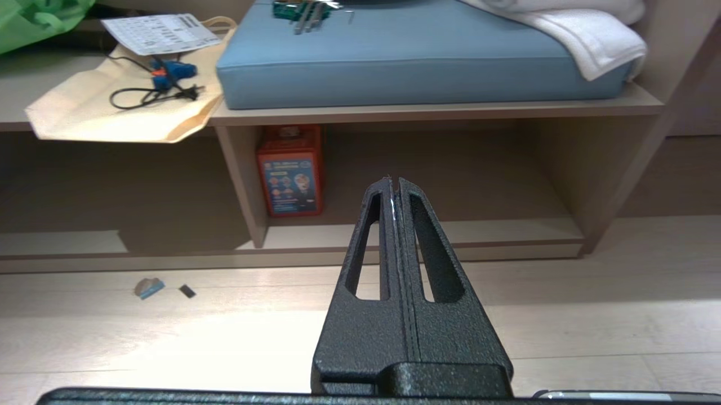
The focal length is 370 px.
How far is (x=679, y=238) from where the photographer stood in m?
0.961

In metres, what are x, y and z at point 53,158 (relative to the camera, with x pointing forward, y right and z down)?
(1.151, -0.971, -0.149)

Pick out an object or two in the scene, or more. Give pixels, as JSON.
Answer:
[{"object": "pale base board", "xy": [450, 232]}]

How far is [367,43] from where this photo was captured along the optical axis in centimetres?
64.1

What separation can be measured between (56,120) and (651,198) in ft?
4.715

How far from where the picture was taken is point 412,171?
3.487ft

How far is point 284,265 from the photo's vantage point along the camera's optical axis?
926mm

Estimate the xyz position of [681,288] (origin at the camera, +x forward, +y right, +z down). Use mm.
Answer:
(861, 752, 196)

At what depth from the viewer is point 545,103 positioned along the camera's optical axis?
0.663m

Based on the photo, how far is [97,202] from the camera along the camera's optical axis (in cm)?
100.6

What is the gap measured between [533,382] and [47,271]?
1.168 meters

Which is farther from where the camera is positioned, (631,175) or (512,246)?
(512,246)

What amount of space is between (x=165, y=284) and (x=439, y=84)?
2.564ft

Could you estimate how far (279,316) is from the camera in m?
0.834

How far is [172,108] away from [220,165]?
46.0 centimetres

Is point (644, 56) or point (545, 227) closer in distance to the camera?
point (644, 56)

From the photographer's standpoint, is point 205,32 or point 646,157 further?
point 205,32

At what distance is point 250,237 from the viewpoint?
0.908 m
